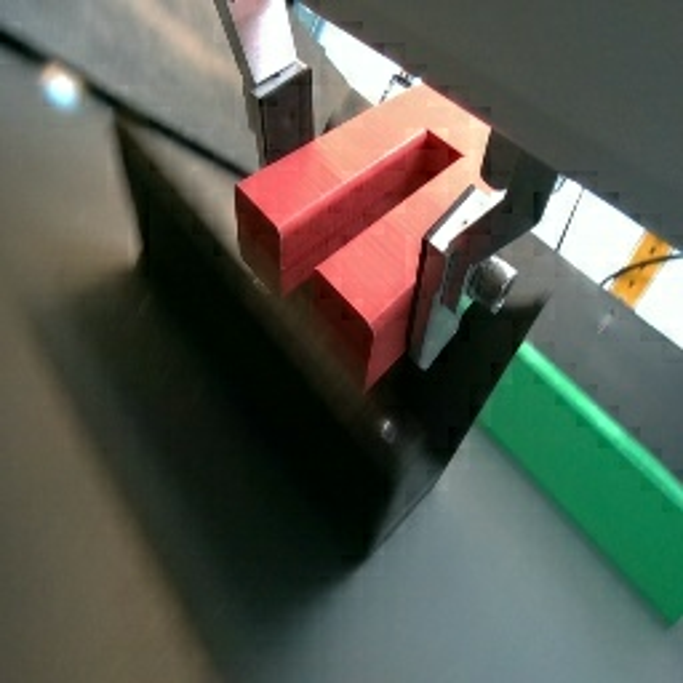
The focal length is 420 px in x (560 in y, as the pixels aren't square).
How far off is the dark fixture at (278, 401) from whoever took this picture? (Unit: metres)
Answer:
The camera is 0.111 m from the dark fixture at (278, 401).
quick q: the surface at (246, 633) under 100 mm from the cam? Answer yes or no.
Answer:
Yes.
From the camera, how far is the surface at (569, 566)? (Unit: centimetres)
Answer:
21.5 cm from the camera.
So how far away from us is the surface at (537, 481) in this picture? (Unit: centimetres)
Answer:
Maybe 28.5 cm.
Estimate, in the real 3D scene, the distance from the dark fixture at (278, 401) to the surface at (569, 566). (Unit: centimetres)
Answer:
It's about 18.9 cm.
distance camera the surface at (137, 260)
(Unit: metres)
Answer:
Depth: 0.161 m.
